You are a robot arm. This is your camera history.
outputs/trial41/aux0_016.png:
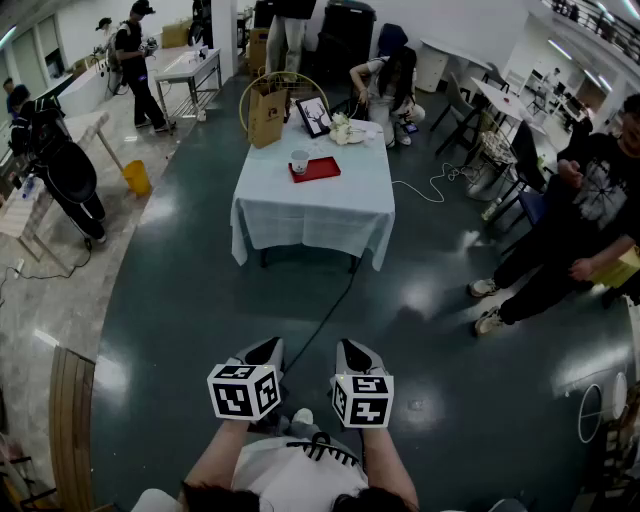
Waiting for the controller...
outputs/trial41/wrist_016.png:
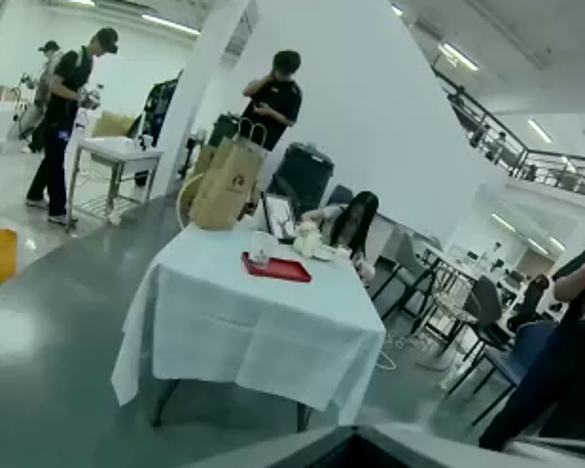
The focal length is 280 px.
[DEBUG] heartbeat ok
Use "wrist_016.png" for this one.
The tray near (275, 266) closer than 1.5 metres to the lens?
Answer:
Yep
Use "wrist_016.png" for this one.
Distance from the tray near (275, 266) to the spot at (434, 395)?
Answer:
Approx. 1.53 metres
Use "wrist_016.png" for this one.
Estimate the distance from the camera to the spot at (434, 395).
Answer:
Approx. 1.54 metres
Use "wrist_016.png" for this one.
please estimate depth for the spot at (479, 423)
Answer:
Approx. 1.37 metres
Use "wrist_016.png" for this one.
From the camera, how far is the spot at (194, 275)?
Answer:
Approx. 0.65 metres
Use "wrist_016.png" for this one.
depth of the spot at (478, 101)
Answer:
Approx. 4.38 metres
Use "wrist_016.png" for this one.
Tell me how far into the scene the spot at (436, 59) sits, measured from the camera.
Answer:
Approx. 4.30 metres
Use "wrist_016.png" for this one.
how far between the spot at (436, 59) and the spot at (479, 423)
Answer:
Approx. 5.39 metres
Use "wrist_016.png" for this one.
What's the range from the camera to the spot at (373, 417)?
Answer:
Approx. 1.21 metres
